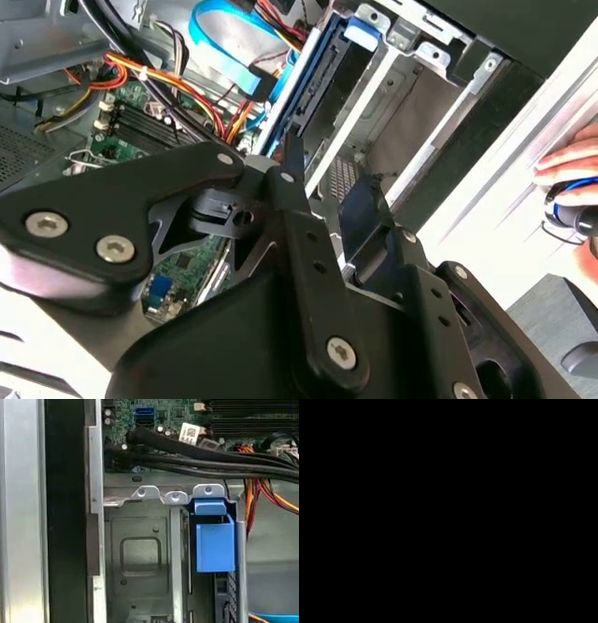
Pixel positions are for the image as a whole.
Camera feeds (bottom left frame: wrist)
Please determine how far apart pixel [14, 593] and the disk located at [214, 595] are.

22.6cm

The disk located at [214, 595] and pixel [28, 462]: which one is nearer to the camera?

The disk located at [214, 595]

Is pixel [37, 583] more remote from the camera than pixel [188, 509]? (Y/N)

Y

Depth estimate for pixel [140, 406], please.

34.6cm

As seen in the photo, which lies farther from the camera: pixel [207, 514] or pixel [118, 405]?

Pixel [118, 405]

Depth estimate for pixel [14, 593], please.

37.9cm

